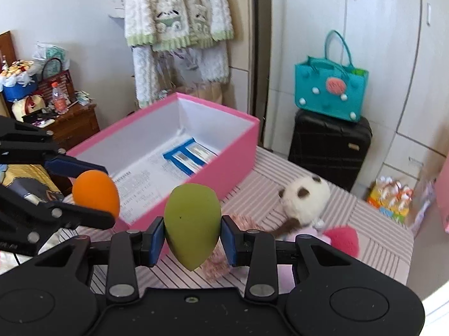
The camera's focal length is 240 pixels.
In a left-to-right mirrored copy of this picture, which half holds the red plush: right or left?
Left

If a robot wrongly reported which side of the green sponge the red plush is on, what did it report, left or right?
Left

Assuming x increases rightward, does the black suitcase at (330, 147) have a larger x-coordinate than the image's centre pixel?
Yes

